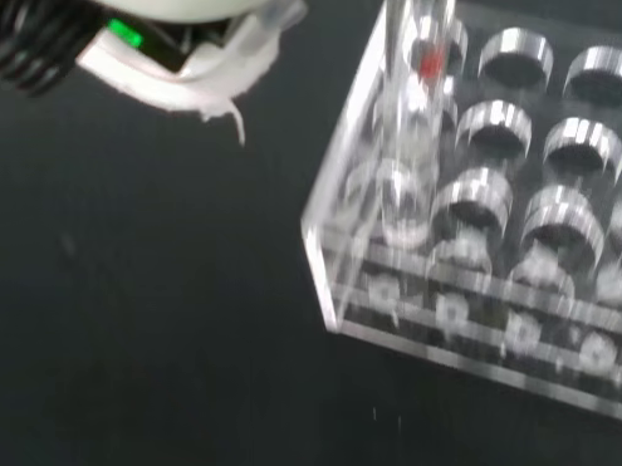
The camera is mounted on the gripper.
The photo places the point at <584, 450> at a depth of 24.6 centimeters.
The camera sees the point at <452, 332> at a depth of 26.7 centimeters.
Ranking the point at <367, 166> and the point at <620, 34> by depth, the farther comes out as the point at <620, 34>.
The Euclidean distance from the point at <584, 450> to the point at <620, 34> measures 16.7 centimeters.
The point at <73, 236> has a depth from the camera of 30.0 centimeters.
In this image, the depth of the point at <44, 261> is roughly 29.7 centimeters.
The point at <44, 261> lies at a distance from the point at <73, 236> of about 1.4 centimeters.
From the viewpoint of this photo, the point at <544, 1> is 32.4 centimeters away.
